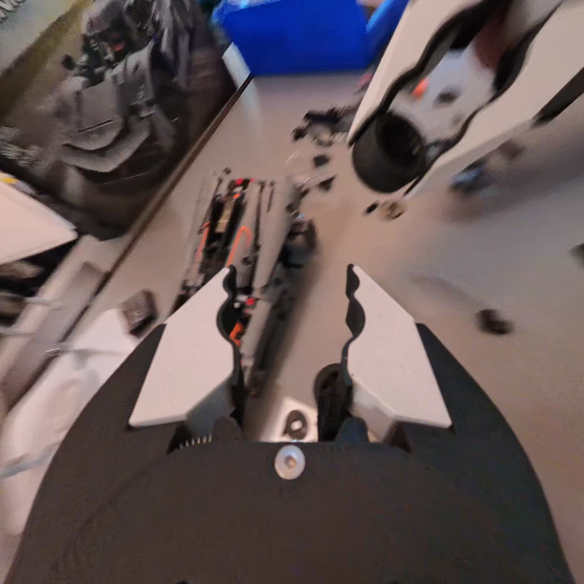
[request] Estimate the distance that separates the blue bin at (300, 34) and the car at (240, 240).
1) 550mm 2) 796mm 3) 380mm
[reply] 3
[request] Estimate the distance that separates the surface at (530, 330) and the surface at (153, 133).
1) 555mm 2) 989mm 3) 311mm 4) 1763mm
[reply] 1
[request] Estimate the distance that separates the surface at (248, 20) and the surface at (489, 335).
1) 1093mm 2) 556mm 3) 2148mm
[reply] 2
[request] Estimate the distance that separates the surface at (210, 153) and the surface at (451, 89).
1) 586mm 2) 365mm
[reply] 2
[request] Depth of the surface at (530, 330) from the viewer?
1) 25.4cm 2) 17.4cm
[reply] 2
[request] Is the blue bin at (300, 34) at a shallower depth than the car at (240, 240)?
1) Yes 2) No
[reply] 2
